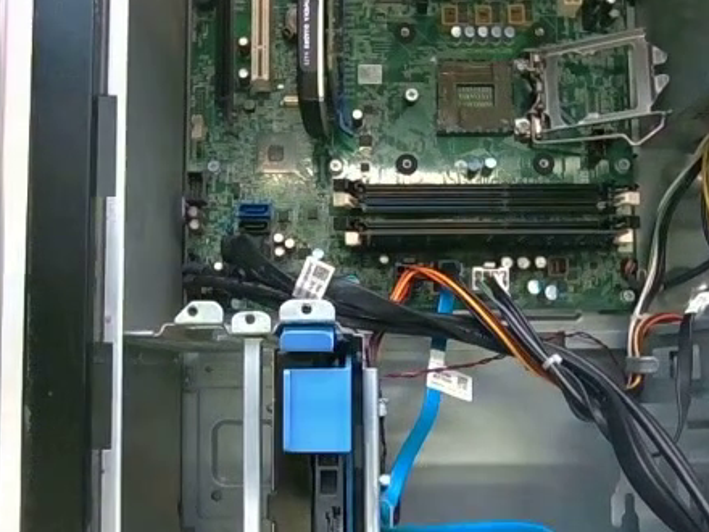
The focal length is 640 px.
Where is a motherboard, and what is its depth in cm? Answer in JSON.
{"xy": [411, 100], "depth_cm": 35.2}
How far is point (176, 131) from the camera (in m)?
0.332
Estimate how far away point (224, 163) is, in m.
0.351
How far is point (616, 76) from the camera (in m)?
0.354
